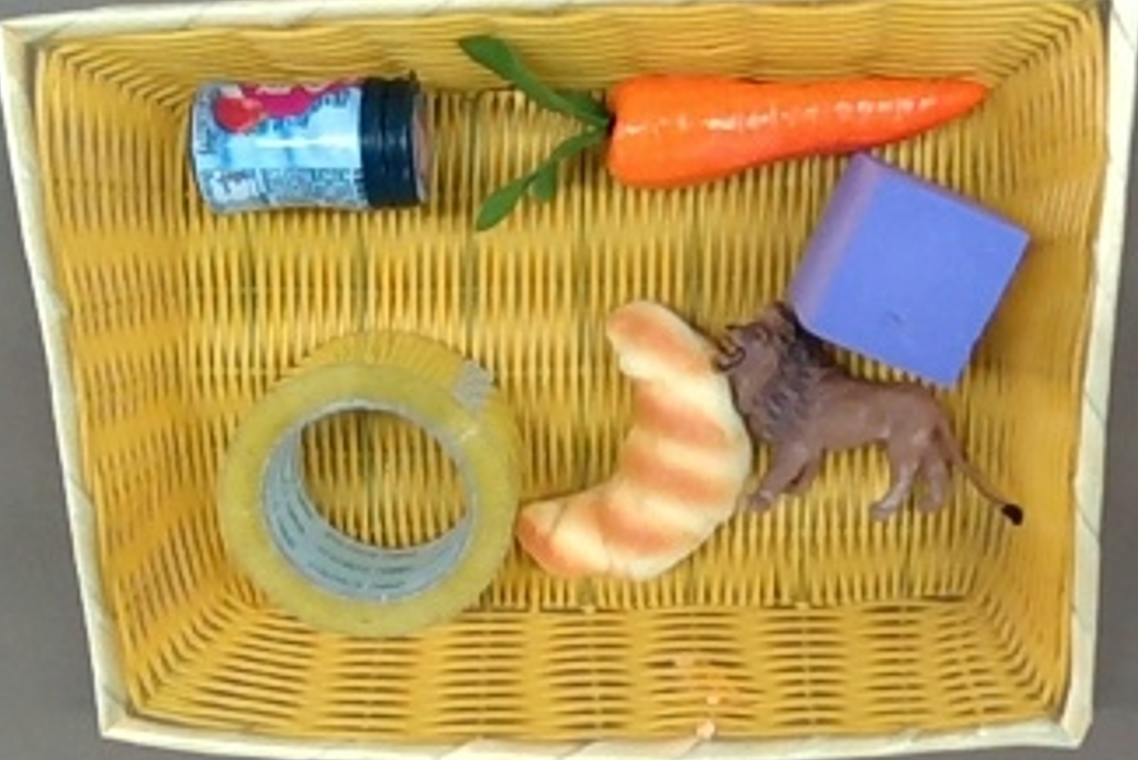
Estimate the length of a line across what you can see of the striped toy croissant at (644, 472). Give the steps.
Physical size: about 10.1 cm
Edges: (600, 571), (704, 342)
Size in pixels = sqrt((704 - 600)^2 + (571 - 342)^2) = 252 px
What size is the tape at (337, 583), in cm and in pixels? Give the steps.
Physical size: about 11.8 cm
Edges: (367, 334), (367, 635)
Size in pixels = 635 - 334 = 301 px
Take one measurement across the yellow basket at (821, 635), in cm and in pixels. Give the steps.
Physical size: about 38.5 cm
Edges: (53, 396), (1106, 356)
Size in pixels = sqrt((1106 - 53)^2 + (396 - 356)^2) = 1054 px
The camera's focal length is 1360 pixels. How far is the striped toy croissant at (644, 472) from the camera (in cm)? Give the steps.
Distance = focal length * physical size / size in pixels = 1360 * 10.1 / 252 = 54.5 cm
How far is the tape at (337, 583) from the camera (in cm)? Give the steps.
Distance = focal length * physical size / size in pixels = 1360 * 11.8 / 301 = 53.3 cm
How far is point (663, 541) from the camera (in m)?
0.54
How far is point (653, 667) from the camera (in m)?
0.56
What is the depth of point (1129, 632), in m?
0.58
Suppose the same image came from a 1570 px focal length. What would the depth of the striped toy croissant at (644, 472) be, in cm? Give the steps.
Distance = focal length * physical size / size in pixels = 1570 * 10.1 / 252 = 62.9 cm
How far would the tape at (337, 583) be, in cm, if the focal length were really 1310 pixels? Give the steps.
Distance = focal length * physical size / size in pixels = 1310 * 11.8 / 301 = 51.4 cm
